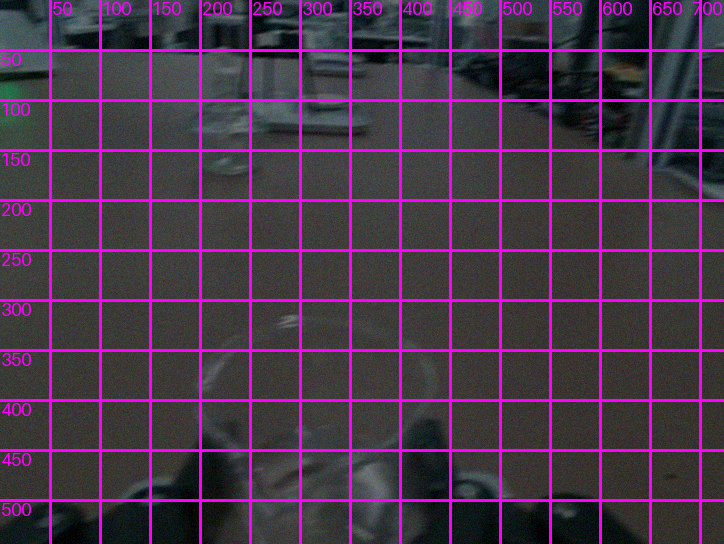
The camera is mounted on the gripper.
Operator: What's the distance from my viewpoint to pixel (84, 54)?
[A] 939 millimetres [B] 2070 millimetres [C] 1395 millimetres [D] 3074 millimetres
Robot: [C] 1395 millimetres
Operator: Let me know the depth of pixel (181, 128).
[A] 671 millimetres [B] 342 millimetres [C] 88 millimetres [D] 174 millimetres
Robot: [A] 671 millimetres
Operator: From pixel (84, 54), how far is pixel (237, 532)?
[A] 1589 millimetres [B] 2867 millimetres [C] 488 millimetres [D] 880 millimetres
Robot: [A] 1589 millimetres
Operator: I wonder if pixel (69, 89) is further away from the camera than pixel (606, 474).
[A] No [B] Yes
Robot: [B] Yes
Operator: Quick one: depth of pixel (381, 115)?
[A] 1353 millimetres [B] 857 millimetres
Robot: [B] 857 millimetres
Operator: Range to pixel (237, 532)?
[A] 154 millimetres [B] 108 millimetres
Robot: [A] 154 millimetres
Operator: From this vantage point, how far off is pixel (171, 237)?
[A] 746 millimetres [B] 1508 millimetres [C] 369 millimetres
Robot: [C] 369 millimetres
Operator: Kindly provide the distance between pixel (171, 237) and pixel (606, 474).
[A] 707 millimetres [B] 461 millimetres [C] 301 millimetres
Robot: [C] 301 millimetres
